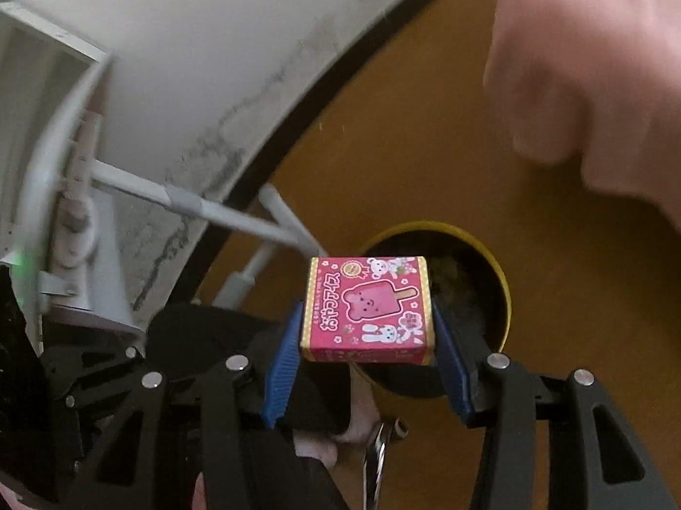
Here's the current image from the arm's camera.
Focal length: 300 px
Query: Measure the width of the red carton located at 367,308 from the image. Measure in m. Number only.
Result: 0.05
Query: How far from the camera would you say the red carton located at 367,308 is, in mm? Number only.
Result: 112
